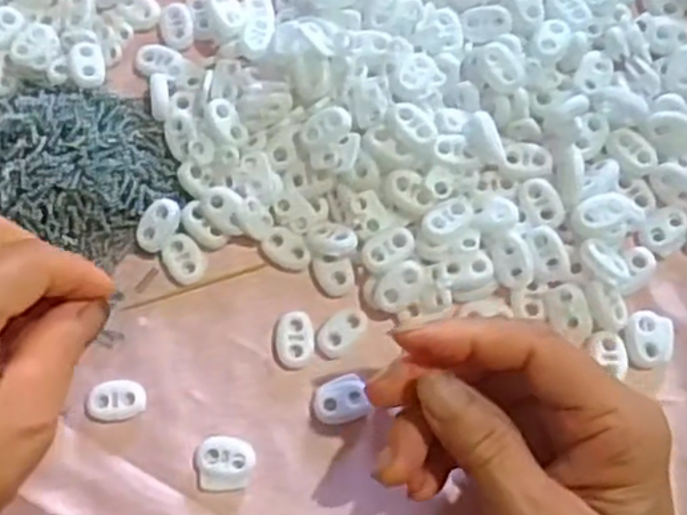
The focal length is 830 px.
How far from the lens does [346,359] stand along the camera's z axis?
331 millimetres

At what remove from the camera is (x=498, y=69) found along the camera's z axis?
0.344m

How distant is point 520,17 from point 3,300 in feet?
0.772

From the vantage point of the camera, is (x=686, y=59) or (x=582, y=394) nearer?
(x=582, y=394)

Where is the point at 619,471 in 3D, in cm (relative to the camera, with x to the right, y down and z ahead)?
(8.4, 6.5, 25.7)

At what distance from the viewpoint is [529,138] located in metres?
0.352

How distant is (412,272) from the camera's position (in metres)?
0.329

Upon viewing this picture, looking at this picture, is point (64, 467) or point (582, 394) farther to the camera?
point (64, 467)

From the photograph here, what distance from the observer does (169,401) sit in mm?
330

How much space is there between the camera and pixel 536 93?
0.350m

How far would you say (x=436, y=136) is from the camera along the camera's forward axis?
1.090ft

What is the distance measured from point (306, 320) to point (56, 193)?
114mm

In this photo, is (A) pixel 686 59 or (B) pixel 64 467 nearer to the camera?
(B) pixel 64 467

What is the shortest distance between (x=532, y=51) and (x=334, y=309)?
0.138m

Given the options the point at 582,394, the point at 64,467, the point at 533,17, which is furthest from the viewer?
the point at 533,17

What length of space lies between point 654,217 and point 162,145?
208 mm

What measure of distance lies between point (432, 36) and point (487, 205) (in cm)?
7.7

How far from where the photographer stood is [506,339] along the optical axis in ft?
0.880

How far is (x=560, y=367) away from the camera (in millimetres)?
264

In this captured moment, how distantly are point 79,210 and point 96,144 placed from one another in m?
0.028

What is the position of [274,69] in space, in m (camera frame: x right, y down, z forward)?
(-0.029, -0.080, 0.350)

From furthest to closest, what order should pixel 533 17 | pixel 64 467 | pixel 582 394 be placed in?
pixel 533 17, pixel 64 467, pixel 582 394

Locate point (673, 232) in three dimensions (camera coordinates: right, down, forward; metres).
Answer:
(0.135, -0.010, 0.343)
